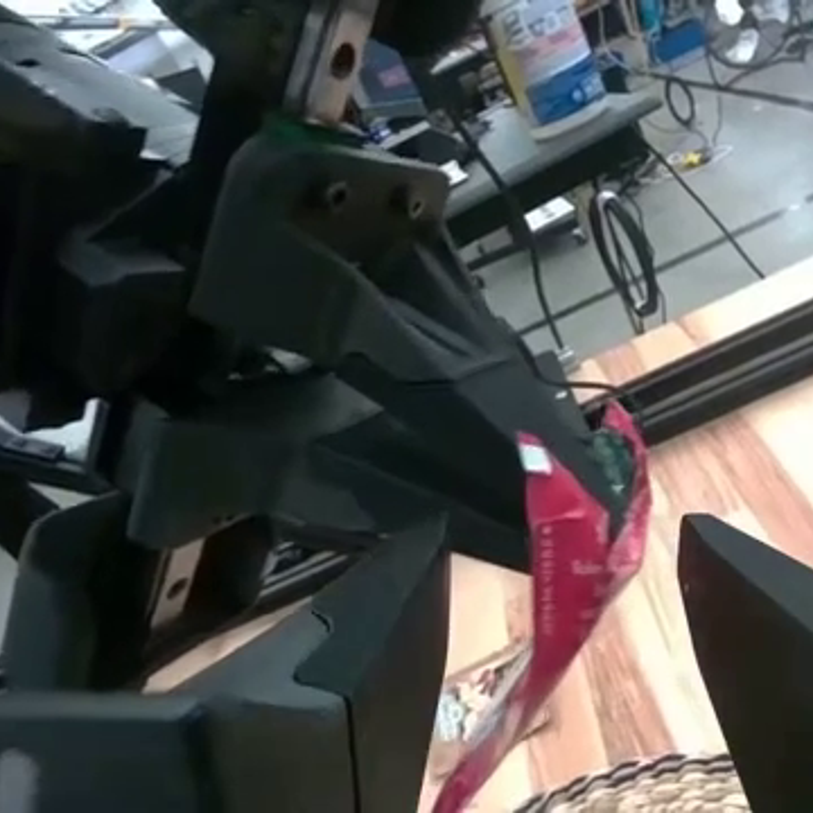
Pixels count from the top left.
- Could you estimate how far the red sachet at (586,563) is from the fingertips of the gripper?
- 0.3 in
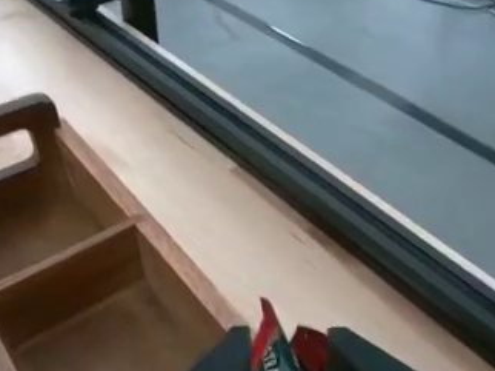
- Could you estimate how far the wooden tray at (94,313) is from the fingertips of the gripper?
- 5.3 in
